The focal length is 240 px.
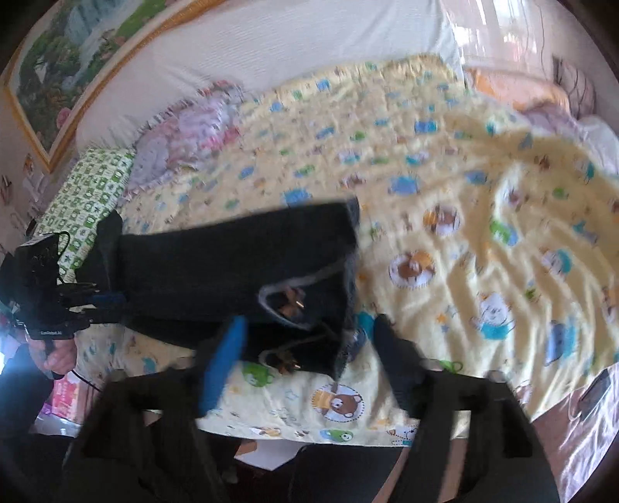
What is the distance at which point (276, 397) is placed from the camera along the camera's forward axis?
14.2 centimetres

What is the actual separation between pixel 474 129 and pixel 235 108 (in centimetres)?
57.1

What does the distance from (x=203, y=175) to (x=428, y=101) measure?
458 mm

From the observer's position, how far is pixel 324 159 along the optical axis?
0.970ft

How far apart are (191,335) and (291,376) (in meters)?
0.097

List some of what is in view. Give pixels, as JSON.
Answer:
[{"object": "brown-lined leg openings", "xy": [291, 305]}, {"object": "white headboard", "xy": [270, 50]}, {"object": "green patterned pillow", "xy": [84, 186]}]

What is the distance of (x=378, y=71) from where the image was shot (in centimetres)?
45.5

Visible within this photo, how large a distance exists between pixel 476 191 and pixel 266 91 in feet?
1.951

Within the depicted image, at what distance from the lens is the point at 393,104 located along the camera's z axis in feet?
1.102

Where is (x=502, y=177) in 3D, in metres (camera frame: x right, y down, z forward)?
(0.189, -0.076, 0.164)

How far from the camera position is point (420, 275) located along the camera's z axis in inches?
5.90

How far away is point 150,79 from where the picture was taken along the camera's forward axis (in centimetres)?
46.9

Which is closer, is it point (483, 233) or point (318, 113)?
point (483, 233)

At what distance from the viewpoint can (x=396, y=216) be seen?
18.6 centimetres

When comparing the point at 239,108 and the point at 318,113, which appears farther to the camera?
the point at 239,108

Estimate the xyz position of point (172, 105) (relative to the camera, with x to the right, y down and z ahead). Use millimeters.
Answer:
(-430, -477, 558)

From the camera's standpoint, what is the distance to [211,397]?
0.069 m
